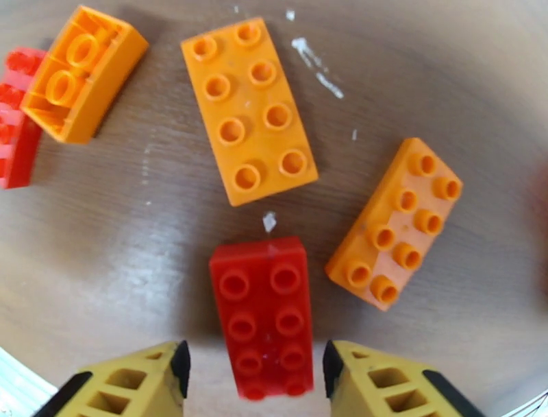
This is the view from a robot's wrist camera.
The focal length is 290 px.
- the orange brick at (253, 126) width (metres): 0.030
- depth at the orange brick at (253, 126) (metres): 0.091
